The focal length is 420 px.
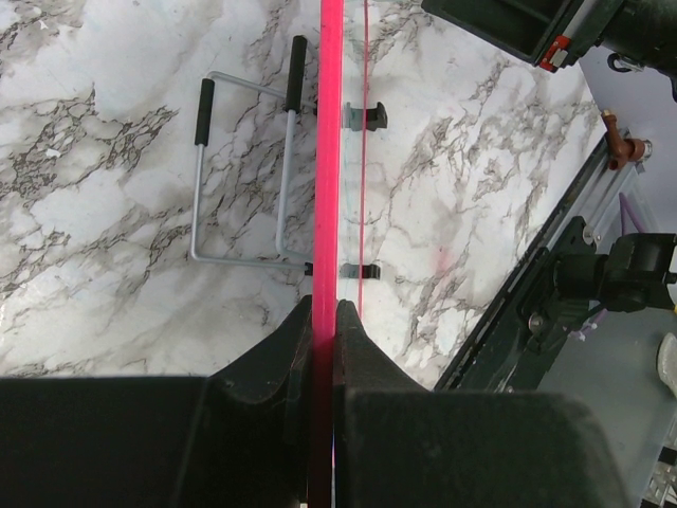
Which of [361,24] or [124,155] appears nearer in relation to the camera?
[124,155]

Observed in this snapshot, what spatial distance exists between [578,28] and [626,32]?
2.9 centimetres

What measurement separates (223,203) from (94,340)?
0.456ft

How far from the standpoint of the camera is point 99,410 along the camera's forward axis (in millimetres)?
34

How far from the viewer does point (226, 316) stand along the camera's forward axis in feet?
1.125

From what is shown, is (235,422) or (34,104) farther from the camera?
(34,104)

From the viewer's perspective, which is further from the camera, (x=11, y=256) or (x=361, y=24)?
(x=361, y=24)

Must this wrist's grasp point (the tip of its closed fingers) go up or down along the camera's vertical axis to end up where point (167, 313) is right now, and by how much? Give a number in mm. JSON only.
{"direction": "down", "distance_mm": 23}

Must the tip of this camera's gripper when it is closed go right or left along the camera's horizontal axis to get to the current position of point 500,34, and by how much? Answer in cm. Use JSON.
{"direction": "right", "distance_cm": 10.8}

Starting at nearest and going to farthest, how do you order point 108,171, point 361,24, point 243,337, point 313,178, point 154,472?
point 154,472, point 108,171, point 243,337, point 313,178, point 361,24

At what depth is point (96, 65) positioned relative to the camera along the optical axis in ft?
0.964

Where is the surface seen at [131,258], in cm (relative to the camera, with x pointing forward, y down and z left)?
(30.5, 0.0, 15.5)

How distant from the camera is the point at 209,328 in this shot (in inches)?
13.20

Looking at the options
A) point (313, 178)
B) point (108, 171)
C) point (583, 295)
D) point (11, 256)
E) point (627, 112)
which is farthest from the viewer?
point (627, 112)

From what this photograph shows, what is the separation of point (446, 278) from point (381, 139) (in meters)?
0.174

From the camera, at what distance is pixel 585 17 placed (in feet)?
0.763

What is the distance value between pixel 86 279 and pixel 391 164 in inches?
11.73

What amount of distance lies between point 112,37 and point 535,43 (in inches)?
11.52

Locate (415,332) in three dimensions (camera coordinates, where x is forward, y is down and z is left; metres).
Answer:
(0.450, 0.080, -0.080)

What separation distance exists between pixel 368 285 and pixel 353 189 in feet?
0.315

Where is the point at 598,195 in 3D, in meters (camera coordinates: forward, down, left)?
(0.651, -0.101, -0.407)

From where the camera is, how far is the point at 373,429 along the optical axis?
33 mm

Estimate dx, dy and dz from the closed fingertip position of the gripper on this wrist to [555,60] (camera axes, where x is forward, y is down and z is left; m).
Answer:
(0.099, -0.139, -0.136)

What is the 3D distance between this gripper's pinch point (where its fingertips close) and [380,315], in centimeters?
28.3

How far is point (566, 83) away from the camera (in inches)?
24.00

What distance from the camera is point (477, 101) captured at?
0.507 m

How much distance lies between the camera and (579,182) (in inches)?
24.68
